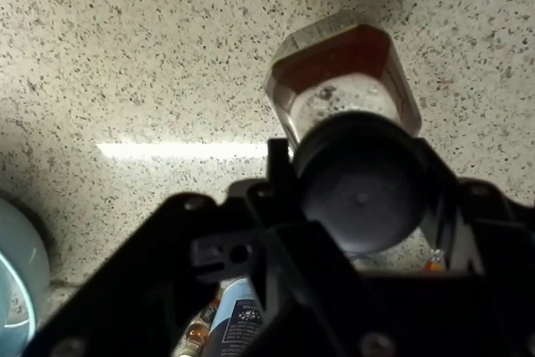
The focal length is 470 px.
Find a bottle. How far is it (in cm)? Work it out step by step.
Location: (336, 74)
Endpoints: (275, 113), (400, 65)
Size in pixels = sqrt((400 - 275)^2 + (113 - 65)^2) = 134 px
Actual size ≈ 6.0 cm
Depth = focal length * actual size / size in pixels = 470 * 6.0 / 134 = 21.0 cm
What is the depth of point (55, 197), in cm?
50.6
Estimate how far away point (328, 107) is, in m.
0.189
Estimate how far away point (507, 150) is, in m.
0.392
